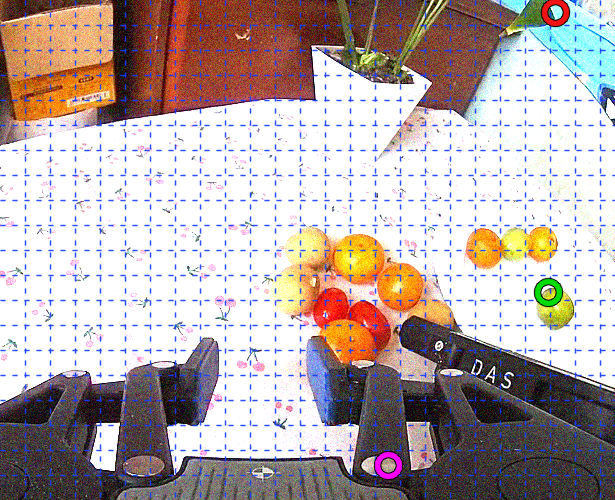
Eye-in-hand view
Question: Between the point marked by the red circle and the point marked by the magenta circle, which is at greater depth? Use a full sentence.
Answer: Depth comparison of the point marked by the red circle and the point marked by the magenta circle: the farther is the point marked by the red circle.

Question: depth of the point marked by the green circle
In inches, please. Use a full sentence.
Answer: The point marked by the green circle lies at roughly 11.1 in from the camera.

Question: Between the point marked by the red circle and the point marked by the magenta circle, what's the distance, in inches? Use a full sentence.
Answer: Taking depth into account, the point marked by the red circle and the point marked by the magenta circle are 23.5 in apart.

